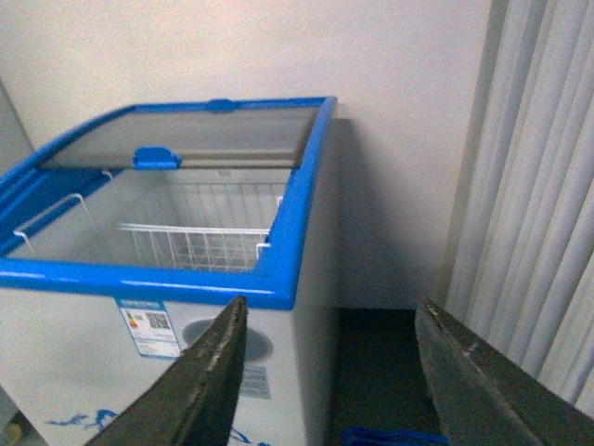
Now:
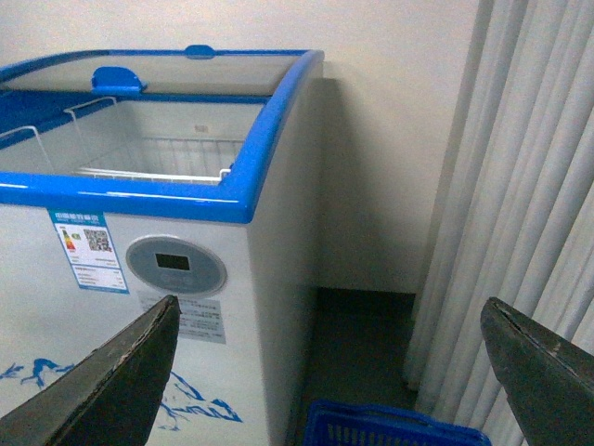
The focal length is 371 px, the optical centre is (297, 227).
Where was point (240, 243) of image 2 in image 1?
[284, 325]
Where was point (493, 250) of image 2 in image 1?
[508, 287]
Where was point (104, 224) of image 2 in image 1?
[164, 309]
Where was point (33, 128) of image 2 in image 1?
[79, 196]
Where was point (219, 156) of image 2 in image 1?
[242, 197]
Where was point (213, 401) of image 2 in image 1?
[258, 444]
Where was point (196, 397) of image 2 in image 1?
[243, 440]
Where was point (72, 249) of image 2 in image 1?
[135, 327]
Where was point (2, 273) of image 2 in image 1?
[72, 345]
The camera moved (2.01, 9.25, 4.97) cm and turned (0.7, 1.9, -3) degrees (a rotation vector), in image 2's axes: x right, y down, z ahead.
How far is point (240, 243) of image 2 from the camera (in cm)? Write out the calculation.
In image 1: (284, 325)
Lens distortion: small
With the camera's turn undone = (284, 325) rotated by (-0.7, -1.9, 3) degrees = (266, 329)
Parallax in y = 329 - 243 = 86 px
Pixels from centre = 329 - 227 = 102 px
Depth = (focal length * move down - pixels from centre * move ahead) / parallax = (371 * 9.25 - 102 * 4.97) / 86 = (3431.75 - 506.94) / 86 = 2924.81 / 86 = 34.0 cm
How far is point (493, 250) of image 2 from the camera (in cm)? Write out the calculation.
In image 1: (508, 287)
Lens distortion: small
With the camera's turn undone = (508, 287) rotated by (-0.7, -1.9, 3) degrees = (489, 301)
Parallax in y = 301 - 250 = 51 px
Pixels from centre = 301 - 227 = 74 px
Depth = (focal length * move down - pixels from centre * move ahead) / parallax = (371 * 9.25 - 74 * 4.97) / 51 = (3431.75 - 367.78) / 51 = 3063.97 / 51 = 60.1 cm
